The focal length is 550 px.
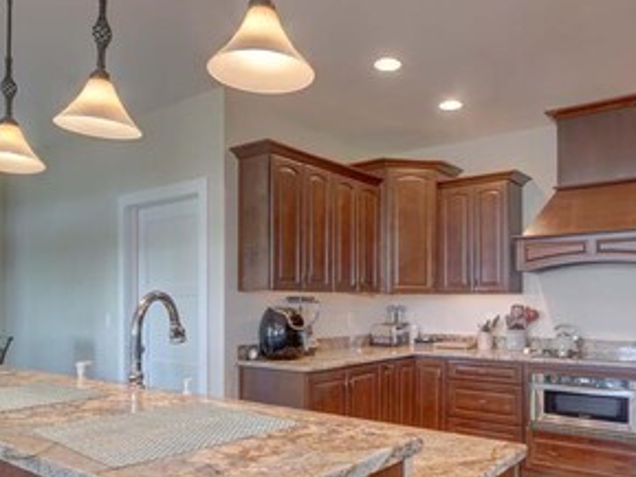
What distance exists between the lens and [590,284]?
167 inches

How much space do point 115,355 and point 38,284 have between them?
5.00 feet

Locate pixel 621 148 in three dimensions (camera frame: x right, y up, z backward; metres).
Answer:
(2.25, 0.65, -3.92)

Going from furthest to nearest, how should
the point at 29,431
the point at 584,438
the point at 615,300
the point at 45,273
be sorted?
the point at 45,273 > the point at 615,300 > the point at 584,438 > the point at 29,431

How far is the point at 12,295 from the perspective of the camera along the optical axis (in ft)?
20.9

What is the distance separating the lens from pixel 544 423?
11.9 feet

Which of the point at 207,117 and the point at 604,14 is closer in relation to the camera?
the point at 604,14

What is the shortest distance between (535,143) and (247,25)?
12.2 feet

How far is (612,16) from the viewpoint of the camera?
9.49 ft

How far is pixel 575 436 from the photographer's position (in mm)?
3486

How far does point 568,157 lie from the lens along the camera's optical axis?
13.6ft

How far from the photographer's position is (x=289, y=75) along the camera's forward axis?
186 centimetres

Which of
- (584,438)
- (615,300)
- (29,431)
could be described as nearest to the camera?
(29,431)

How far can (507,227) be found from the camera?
451 cm

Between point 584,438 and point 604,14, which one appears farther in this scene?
point 584,438

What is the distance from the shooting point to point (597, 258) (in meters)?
3.84

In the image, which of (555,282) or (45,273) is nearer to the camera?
(555,282)

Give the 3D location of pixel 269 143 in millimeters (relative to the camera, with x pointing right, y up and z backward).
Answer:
(-296, 616, -3998)

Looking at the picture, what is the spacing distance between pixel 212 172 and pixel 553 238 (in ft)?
8.44

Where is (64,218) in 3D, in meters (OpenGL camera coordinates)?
(-2.34, 0.13, -5.65)

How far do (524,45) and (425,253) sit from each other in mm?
2029

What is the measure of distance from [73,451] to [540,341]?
414 cm

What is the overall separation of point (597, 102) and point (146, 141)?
350 cm
